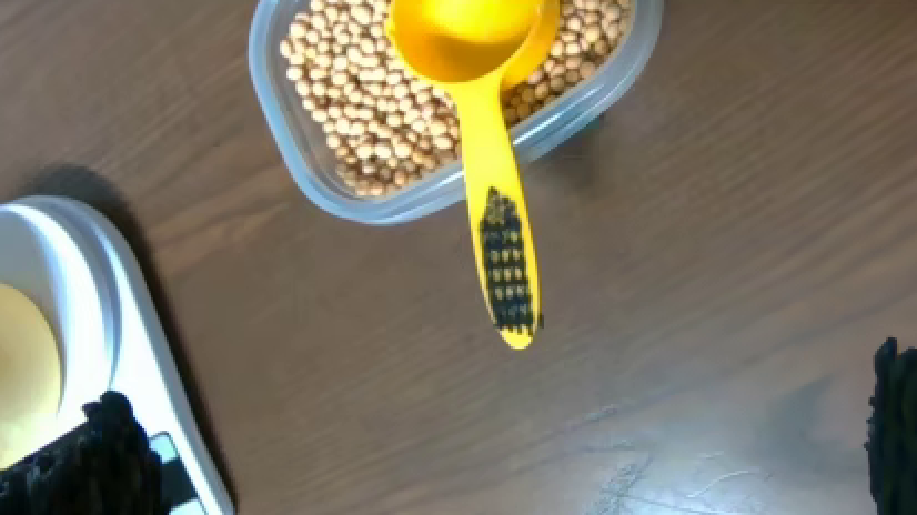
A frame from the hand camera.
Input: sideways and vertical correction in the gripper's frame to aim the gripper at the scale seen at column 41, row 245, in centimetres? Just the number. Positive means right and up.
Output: [-24.2, -11.8]
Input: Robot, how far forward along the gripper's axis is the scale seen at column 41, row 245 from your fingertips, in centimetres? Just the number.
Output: 26.5
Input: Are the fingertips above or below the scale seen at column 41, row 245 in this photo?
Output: below
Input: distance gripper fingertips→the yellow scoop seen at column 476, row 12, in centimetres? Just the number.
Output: 21.5
